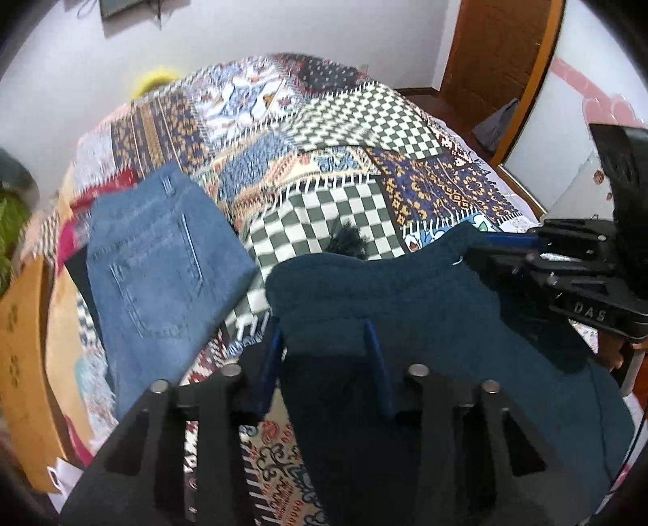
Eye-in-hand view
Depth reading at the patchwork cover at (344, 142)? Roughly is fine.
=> 28 cm
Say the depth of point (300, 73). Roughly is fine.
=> 40 cm
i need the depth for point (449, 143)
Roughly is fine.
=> 38 cm
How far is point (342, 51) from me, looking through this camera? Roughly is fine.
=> 114 cm
